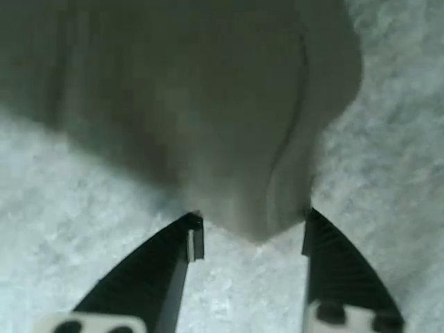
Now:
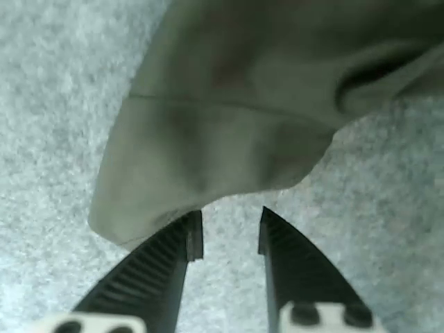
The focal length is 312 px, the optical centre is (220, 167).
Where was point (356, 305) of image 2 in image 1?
on the gripper
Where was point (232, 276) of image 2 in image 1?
[242, 263]
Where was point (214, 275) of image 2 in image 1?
[221, 265]
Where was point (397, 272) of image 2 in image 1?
[421, 239]
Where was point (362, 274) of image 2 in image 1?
[387, 244]
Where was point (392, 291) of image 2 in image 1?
[410, 257]
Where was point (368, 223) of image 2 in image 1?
[412, 192]
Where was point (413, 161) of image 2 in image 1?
out of view
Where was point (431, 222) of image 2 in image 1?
out of view
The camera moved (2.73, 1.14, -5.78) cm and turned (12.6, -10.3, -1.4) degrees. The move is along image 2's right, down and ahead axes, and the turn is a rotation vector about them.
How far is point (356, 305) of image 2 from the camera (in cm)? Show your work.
Same point in image 1: it moves with the camera, so can't triangulate
Depth by eye ≈ 7.9 cm
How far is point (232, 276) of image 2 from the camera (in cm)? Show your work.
Same point in image 1: (242, 263)
Lens distortion: small
Corrected for the turn = (242, 263) rotated by (-12.6, 10.3, 1.4) degrees = (302, 351)
Shift in y = 351 - 276 = 75 px
Pixels from centre = 351 - 167 = 184 px
Depth = (focal length * move down - pixels from centre * move ahead) / shift = (312 * 1.14 - 184 * (-5.78)) / 75 = (355.68 - (-1063.52)) / 75 = 1419.2 / 75 = 18.9 cm
